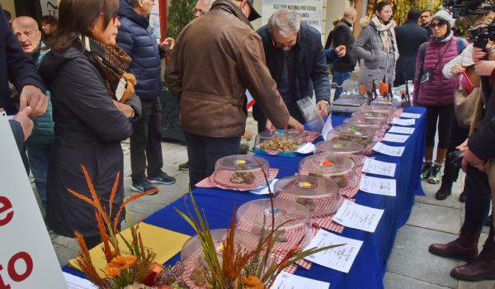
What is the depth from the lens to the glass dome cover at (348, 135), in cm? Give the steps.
Edges: (329, 132), (375, 139)
True span across the view ~ 28.7 cm
Span in the image = sqrt((375 - 329)**2 + (139 - 132)**2) = 47 px
Focal length ~ 400 px
Depth = focal length * true span / span in the image = 400 * 28.7 / 47 = 244.3 cm
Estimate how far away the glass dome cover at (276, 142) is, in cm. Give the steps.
Edges: (254, 144), (305, 140)
True span across the view ~ 32.0 cm
Span in the image = sqrt((305 - 254)**2 + (144 - 140)**2) = 51 px
Depth = focal length * true span / span in the image = 400 * 32.0 / 51 = 251.0 cm
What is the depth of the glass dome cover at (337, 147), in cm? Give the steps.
Edges: (315, 146), (364, 148)
True span across the view ~ 27.0 cm
Span in the image = sqrt((364 - 315)**2 + (148 - 146)**2) = 49 px
Depth = focal length * true span / span in the image = 400 * 27.0 / 49 = 220.4 cm
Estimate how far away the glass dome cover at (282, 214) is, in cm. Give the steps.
Edges: (236, 214), (310, 214)
True span across the view ~ 26.9 cm
Span in the image = 310 - 236 = 74 px
Depth = focal length * true span / span in the image = 400 * 26.9 / 74 = 145.4 cm
